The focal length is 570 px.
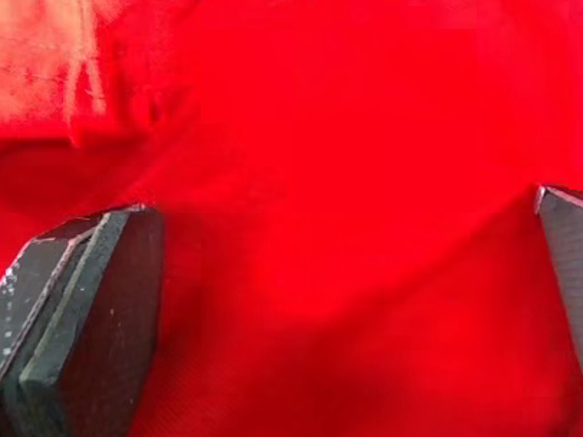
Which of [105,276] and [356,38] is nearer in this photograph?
[105,276]

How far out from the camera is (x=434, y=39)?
99 millimetres

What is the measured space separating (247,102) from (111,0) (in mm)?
27

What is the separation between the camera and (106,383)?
6.9cm

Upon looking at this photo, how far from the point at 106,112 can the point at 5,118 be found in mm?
15

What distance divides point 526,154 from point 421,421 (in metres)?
0.05

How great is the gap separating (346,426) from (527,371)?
1.25 inches

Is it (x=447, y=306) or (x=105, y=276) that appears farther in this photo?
(x=447, y=306)

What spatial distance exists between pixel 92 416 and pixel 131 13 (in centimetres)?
5.8

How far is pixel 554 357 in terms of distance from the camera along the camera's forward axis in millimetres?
97

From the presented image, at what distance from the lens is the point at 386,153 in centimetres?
9.7

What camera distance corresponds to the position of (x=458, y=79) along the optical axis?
99 mm

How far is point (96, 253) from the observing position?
0.07 m

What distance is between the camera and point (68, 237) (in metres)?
0.07

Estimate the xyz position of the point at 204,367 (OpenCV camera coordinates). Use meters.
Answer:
(-0.013, 0.023, 0.088)

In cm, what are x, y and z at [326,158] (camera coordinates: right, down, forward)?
(0.6, -1.0, 9.7)

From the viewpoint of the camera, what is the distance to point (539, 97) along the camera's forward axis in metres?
0.10

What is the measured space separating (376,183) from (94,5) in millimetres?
53

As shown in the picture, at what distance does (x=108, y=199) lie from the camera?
0.306 feet

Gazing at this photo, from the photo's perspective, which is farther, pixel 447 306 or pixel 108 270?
pixel 447 306

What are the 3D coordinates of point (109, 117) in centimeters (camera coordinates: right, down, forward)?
(-2.7, -1.5, 8.5)
